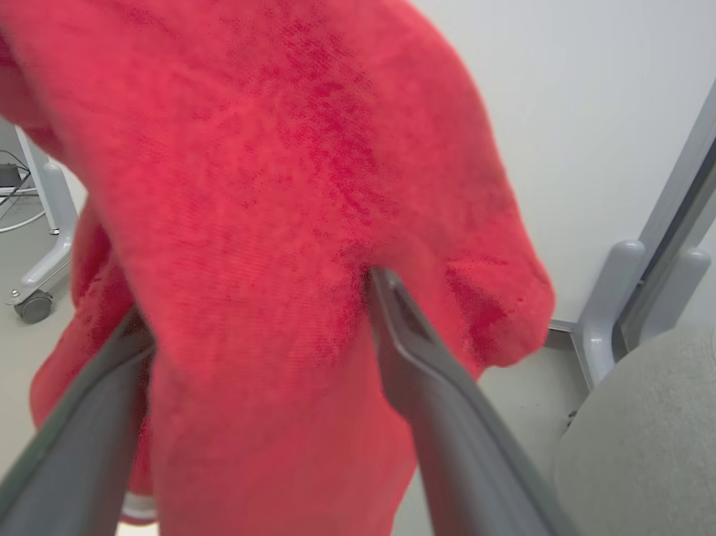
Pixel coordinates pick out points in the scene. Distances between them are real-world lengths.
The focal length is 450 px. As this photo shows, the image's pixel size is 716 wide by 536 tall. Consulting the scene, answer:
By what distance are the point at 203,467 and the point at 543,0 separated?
58.5 centimetres

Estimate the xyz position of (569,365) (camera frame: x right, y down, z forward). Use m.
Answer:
(0.343, 0.161, 0.803)

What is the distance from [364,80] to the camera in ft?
0.303

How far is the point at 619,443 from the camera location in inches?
15.76

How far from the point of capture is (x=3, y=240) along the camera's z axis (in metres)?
0.931

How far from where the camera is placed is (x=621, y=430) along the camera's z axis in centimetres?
40.4

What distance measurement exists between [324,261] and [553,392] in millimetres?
750

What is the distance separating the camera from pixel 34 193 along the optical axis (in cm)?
108.7

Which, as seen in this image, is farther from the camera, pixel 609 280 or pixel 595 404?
pixel 609 280

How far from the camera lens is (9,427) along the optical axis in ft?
1.909

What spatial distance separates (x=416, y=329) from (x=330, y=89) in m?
0.051

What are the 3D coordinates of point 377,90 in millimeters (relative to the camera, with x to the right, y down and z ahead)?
(4, -37, 94)

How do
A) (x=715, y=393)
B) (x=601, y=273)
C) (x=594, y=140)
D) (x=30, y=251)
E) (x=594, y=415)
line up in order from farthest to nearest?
1. (x=30, y=251)
2. (x=601, y=273)
3. (x=594, y=140)
4. (x=594, y=415)
5. (x=715, y=393)

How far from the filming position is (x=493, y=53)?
0.547m

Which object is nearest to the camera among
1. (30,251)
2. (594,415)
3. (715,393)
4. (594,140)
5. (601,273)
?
(715,393)

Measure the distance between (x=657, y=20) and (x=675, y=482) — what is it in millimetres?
456

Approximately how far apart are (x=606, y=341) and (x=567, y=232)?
19.6 cm

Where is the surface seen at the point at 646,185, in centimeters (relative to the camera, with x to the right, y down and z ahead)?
(35.8, -10.4, 61.6)

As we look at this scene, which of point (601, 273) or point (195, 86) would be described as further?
point (601, 273)

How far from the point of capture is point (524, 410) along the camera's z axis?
2.371 feet

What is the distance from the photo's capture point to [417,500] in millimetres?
584

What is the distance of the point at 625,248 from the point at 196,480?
2.306 feet
